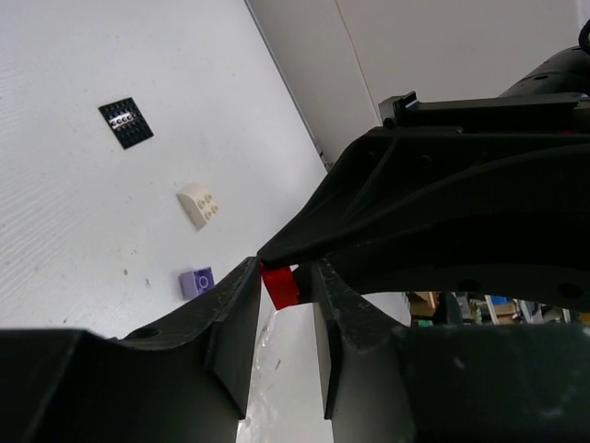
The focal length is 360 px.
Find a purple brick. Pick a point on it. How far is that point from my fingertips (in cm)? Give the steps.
Where the fingertips would meet: pixel (283, 266), depth ≈ 14.9 cm
Purple brick: pixel (197, 281), depth ≈ 40.7 cm
Ahead = object depth - fingertip depth = 40.7 - 14.9 = 25.8 cm
Right of the fingertips ≈ -10.7 cm
Down from the fingertips ≈ 4.6 cm
Straight-line distance = sqrt(ahead^2 + right^2 + down^2) = sqrt(25.8^2 + (-10.7)^2 + 4.6^2) = 28.3 cm
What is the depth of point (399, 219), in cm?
13.1
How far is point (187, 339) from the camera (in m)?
0.066
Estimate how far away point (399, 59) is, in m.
0.769
